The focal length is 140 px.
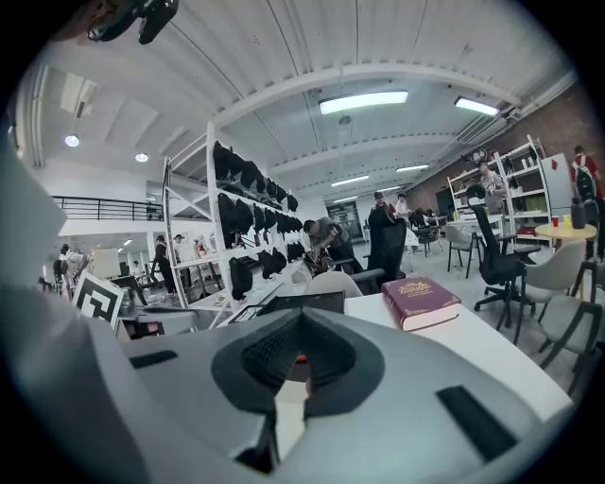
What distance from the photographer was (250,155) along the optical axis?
7.959 feet

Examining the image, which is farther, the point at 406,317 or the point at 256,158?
the point at 256,158

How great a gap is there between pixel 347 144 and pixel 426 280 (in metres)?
3.29

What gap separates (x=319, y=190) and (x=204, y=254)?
13.357ft

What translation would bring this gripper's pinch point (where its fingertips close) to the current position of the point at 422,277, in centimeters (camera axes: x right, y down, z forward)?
(41.2, 7.4, 28.6)

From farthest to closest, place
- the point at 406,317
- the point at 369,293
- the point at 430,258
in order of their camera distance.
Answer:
the point at 430,258 > the point at 369,293 > the point at 406,317

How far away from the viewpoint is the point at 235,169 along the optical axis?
0.96m

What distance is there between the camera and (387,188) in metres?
4.18

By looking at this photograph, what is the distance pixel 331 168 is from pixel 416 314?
4087 mm

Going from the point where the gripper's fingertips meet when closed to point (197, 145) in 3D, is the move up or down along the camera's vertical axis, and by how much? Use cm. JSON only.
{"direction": "up", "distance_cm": 76.7}

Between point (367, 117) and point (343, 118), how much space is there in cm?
83.9

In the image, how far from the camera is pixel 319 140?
8.140 feet

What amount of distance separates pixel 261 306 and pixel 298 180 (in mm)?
4053

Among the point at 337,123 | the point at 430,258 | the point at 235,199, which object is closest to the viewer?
the point at 235,199

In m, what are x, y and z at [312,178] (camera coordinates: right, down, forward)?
(0.291, -1.864, 4.086)

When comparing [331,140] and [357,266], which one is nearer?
[357,266]

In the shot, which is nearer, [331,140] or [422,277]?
[422,277]

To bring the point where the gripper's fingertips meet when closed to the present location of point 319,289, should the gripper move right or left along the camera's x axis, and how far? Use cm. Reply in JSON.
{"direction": "right", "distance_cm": 10.2}

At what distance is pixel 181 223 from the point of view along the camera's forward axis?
407.7 centimetres

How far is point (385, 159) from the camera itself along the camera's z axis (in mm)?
3397

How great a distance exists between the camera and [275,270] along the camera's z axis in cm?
123.7

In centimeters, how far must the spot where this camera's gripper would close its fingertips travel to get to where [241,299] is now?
84.7

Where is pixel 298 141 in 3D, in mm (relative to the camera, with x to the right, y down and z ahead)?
(-86, -1890, 2409)

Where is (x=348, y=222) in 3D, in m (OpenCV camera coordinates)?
(1.415, -0.540, 4.287)

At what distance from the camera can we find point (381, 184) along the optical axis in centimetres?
419.2

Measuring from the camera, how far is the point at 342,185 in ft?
14.05

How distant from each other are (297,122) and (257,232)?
1.99 meters
